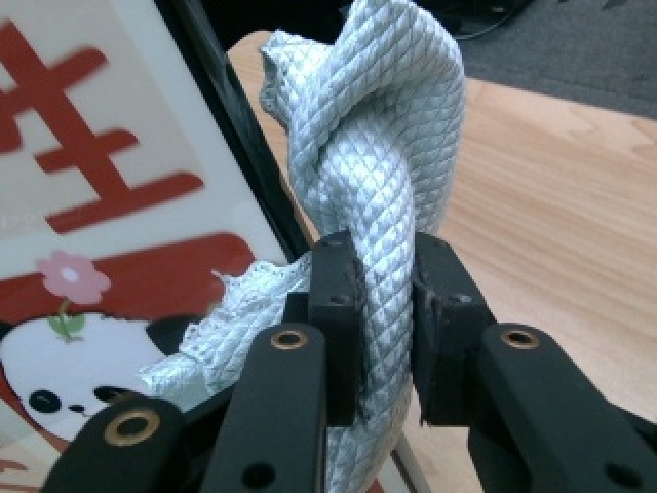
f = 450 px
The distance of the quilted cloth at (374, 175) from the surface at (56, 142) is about 7.3 cm.
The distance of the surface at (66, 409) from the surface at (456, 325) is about 16.5 cm.
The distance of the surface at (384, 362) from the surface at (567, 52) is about 142.5 cm.
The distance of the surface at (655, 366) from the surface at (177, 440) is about 22.6 cm.
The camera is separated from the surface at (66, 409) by 17.3 cm.
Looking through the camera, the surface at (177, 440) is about 5.7 cm away.
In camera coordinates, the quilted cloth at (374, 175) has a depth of 9.1 cm.
